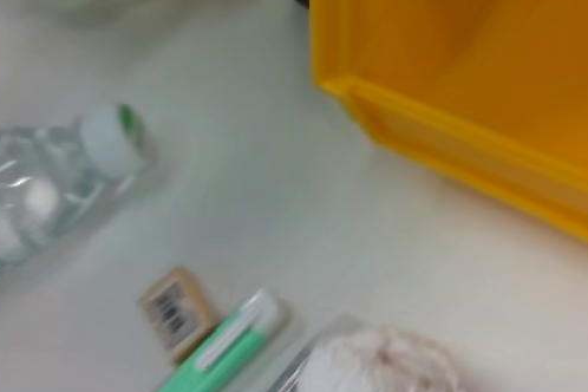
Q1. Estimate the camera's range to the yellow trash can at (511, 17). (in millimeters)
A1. 312 mm

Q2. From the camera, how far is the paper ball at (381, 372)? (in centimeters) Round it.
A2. 22 cm

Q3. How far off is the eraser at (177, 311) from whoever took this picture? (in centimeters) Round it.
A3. 28 cm

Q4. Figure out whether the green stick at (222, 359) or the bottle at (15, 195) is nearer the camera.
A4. the green stick

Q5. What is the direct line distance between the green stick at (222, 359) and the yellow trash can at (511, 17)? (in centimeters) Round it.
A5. 18 cm

